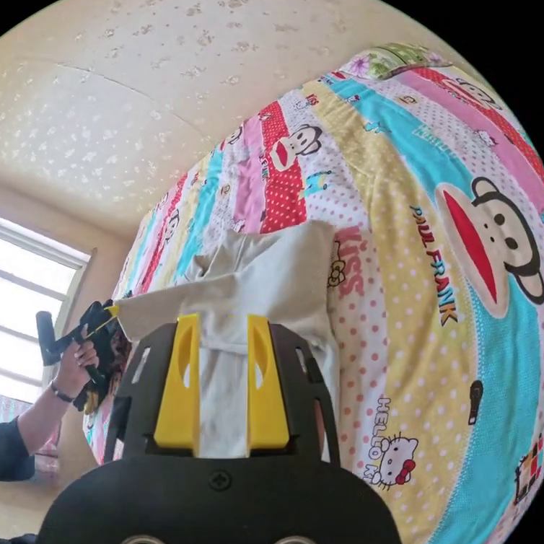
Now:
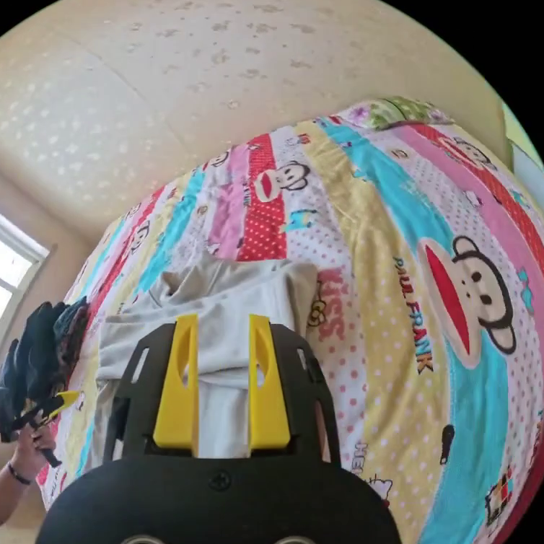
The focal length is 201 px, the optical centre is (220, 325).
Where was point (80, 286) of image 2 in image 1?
[124, 282]
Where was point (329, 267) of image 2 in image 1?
[346, 226]
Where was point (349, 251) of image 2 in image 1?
[365, 207]
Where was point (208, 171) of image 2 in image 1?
[225, 150]
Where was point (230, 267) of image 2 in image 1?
[253, 240]
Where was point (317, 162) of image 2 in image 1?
[327, 122]
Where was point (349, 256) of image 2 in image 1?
[365, 212]
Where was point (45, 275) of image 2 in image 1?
[91, 278]
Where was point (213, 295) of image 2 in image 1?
[240, 270]
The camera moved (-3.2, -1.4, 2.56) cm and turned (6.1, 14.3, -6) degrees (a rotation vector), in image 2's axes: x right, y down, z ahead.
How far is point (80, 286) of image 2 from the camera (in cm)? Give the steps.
Match in image 1: (124, 282)
Lens distortion: too large to triangulate
Depth by eye ≈ 100.5 cm
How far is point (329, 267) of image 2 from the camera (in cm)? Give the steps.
Match in image 1: (346, 226)
Lens distortion: too large to triangulate
Depth by eye ≈ 27.0 cm
